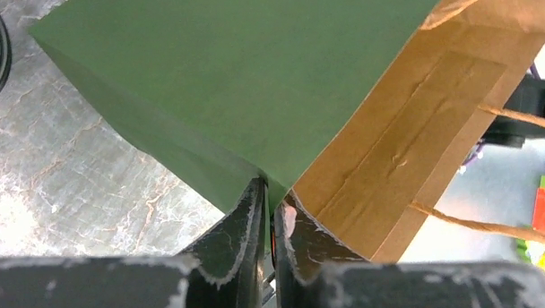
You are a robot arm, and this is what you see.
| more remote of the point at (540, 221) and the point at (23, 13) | point at (540, 221) |
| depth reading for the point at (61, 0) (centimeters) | 31.8 |
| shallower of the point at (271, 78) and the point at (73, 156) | point at (271, 78) |
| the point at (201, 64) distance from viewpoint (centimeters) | 15.8 |
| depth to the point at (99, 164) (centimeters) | 34.9 |
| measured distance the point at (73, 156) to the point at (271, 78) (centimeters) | 26.2 |
